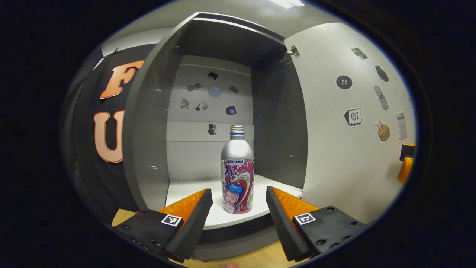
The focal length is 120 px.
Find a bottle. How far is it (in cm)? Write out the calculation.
Pixel: (237, 156)
Endpoints: (221, 169), (253, 169)
Size in pixels = 253 − 221 = 32 px
Real size ≈ 5.8 cm
Distance = focal length × real size / size in pixels = 120 × 5.8 / 32 = 21.8 cm
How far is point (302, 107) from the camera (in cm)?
27.9
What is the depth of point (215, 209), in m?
0.204
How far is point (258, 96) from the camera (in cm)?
47.6
